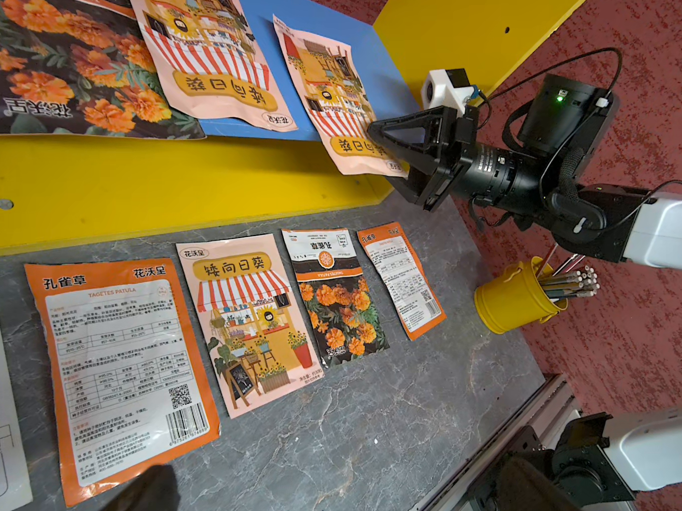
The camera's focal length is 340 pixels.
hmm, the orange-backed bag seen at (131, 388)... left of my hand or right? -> left
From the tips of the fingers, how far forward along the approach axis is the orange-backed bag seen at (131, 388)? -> 14.9 centimeters
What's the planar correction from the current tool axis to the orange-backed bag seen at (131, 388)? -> 16.7 centimeters to the left and 10.5 centimeters down
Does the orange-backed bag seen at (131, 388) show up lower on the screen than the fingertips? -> no
